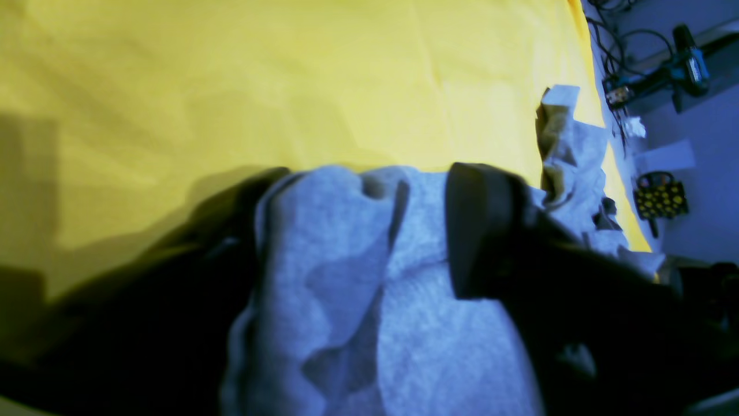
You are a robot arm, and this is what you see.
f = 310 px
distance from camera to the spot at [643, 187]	813 mm
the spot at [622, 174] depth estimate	760 mm
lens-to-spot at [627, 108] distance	917 mm
